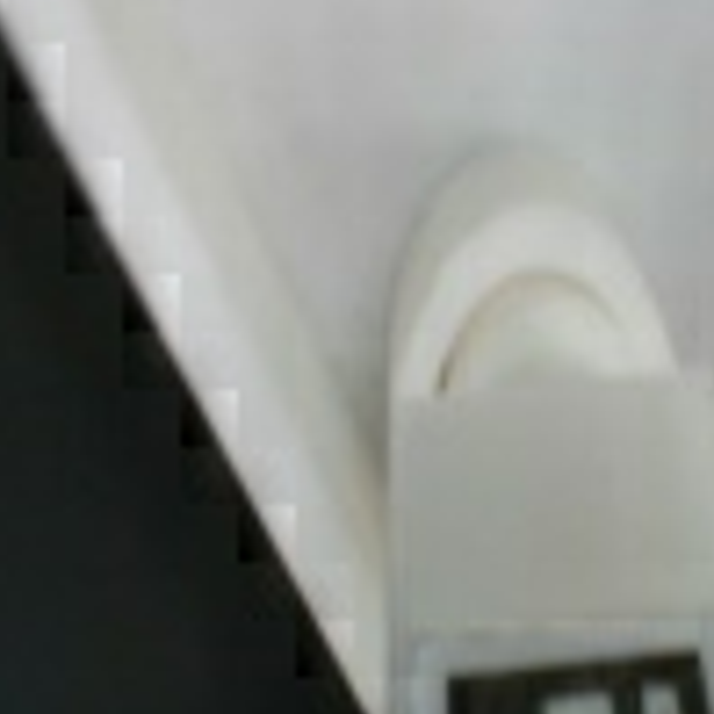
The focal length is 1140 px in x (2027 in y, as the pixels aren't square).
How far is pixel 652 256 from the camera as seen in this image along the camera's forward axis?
0.147 meters

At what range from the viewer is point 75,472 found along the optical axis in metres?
0.155

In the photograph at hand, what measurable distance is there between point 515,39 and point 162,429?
54mm

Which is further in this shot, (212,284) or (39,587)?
(39,587)

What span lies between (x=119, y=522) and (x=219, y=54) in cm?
3.8

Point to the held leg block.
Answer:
(587, 710)

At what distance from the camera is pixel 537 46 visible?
0.472 feet

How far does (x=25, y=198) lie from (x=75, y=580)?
0.029 meters

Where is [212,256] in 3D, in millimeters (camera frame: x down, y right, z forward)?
(-6, -16, 131)

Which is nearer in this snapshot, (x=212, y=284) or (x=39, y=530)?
(x=212, y=284)

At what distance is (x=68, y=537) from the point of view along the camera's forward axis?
0.157 meters

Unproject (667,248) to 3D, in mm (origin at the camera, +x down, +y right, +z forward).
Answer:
(-8, 41, 147)

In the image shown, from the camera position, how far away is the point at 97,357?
6.02 inches

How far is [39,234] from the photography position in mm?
151

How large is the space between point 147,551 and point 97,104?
0.144 feet

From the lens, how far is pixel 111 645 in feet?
0.522

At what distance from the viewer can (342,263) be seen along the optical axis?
0.488 feet
